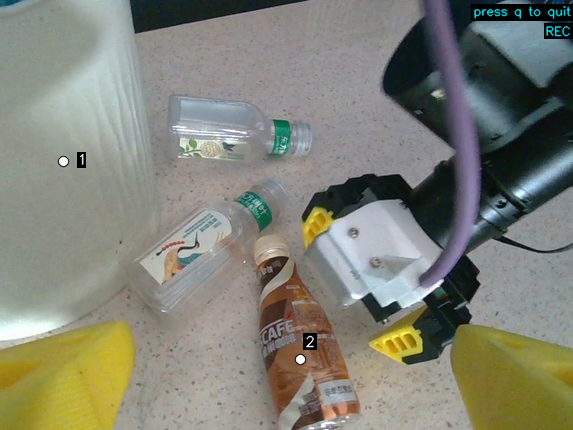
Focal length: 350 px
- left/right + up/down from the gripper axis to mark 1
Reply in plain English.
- 11.4 cm left and 1.8 cm up to line up with mark 1.
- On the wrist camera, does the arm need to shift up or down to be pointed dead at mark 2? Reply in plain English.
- Move the hand down.
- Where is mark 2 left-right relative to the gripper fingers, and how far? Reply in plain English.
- Something like 0.6 cm right.
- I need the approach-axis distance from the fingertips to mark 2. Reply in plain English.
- Estimated 10.2 cm.
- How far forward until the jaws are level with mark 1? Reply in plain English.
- Around 9.5 cm forward.
